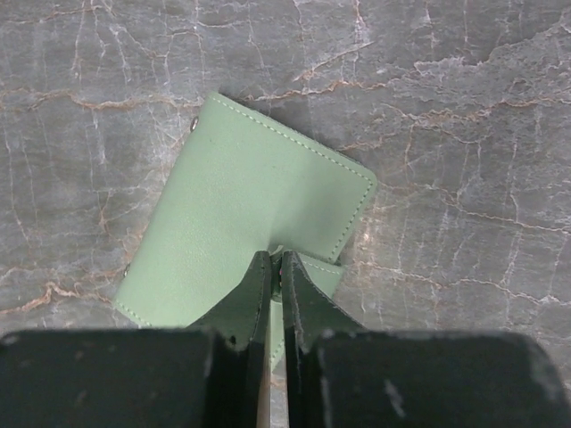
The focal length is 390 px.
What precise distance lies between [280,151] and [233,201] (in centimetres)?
3.0

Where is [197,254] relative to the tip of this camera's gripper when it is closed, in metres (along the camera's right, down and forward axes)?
(-0.036, 0.000, 0.021)

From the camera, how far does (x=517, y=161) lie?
0.17 m

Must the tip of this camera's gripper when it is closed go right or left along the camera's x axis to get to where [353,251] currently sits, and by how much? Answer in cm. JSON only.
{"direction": "right", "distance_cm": 3.3}

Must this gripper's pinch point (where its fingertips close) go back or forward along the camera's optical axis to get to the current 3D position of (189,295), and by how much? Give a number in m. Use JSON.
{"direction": "forward", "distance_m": 0.023}

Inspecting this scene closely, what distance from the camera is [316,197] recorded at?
0.17 metres

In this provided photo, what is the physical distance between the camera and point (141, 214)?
176mm

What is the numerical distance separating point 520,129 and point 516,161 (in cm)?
1.4

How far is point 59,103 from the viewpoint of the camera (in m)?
0.17

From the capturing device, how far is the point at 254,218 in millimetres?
167

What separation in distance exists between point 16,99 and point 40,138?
0.02 metres

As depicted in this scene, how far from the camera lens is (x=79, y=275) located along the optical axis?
0.18 m

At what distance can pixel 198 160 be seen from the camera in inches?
6.57

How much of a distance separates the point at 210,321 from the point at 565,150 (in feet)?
0.54

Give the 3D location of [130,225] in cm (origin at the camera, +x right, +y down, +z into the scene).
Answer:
(-7.1, 0.5, 17.7)

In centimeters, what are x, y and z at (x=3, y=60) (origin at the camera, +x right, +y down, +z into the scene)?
(-12.6, -6.9, 16.9)

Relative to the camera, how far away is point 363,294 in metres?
0.18

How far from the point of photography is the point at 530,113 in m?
0.16

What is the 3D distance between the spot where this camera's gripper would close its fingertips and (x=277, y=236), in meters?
0.02

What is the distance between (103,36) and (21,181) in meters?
0.08

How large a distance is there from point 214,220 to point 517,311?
0.14 meters

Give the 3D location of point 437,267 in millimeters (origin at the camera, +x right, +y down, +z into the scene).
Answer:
(68, 24, 172)
